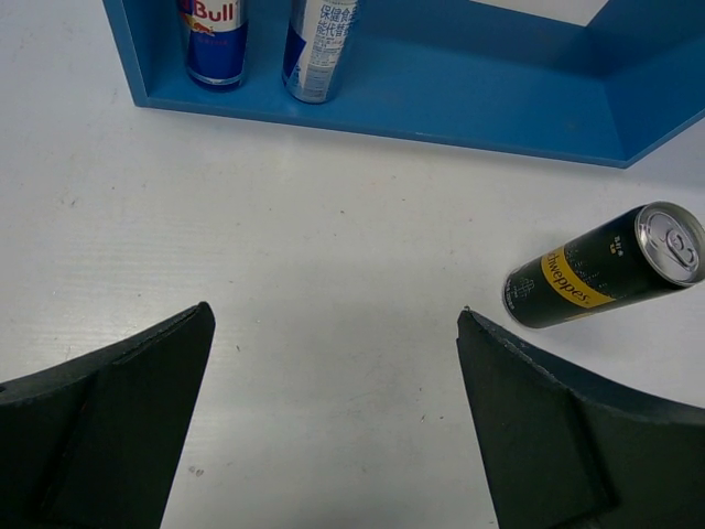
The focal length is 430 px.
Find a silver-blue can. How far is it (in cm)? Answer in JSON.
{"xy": [322, 24], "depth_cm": 30.8}
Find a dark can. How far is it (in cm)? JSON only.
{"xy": [642, 256], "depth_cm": 24.8}
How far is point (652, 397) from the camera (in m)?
0.078
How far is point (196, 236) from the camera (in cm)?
33.5
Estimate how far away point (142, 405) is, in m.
0.101
